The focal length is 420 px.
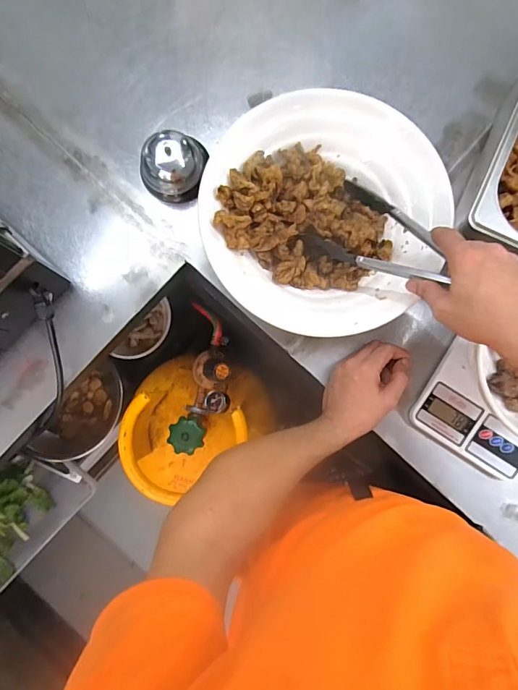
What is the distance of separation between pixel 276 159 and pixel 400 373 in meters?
0.311

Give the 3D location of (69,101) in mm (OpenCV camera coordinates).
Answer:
(-271, -348, 594)

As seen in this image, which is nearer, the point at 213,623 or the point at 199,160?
the point at 213,623

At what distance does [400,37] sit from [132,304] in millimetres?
554

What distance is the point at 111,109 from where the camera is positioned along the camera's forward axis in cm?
59.4

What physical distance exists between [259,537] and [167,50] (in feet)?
2.187

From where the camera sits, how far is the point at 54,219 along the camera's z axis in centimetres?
57.3

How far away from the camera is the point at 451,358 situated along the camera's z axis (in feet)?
1.739

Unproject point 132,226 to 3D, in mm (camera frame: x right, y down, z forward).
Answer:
(-173, -162, 569)

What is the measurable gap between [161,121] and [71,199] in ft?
0.559

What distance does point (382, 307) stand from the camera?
0.485m

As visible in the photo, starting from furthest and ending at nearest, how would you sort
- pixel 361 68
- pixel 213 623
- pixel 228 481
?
pixel 361 68, pixel 228 481, pixel 213 623

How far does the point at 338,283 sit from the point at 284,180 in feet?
0.483

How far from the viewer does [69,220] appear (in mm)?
572

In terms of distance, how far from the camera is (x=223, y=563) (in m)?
0.356

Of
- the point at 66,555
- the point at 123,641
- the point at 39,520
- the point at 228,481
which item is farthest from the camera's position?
the point at 66,555

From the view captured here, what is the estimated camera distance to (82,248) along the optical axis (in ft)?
1.864

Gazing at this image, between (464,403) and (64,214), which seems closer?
(464,403)

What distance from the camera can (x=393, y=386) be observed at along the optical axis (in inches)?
19.72

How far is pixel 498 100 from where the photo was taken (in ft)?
1.958

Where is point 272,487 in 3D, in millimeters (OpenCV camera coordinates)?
(13, 139, 404)

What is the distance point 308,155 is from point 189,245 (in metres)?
0.194

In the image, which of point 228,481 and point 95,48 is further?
point 95,48
